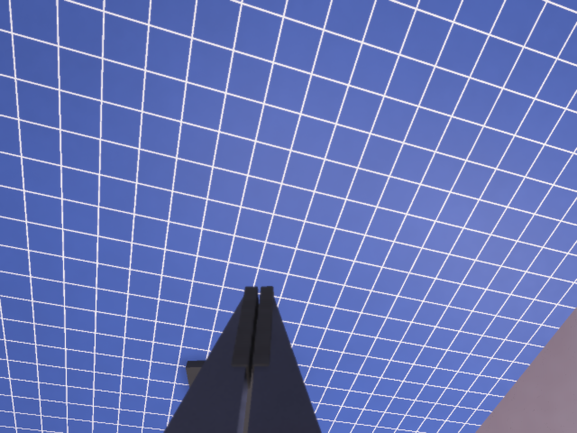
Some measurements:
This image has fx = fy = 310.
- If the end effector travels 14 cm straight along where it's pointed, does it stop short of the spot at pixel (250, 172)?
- no
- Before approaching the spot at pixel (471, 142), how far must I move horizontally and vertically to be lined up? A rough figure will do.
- 13 cm to the right, then 4 cm up
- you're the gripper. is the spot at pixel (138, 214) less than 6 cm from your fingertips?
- no
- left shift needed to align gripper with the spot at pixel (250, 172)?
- yes
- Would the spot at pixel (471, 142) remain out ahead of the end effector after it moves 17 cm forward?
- no
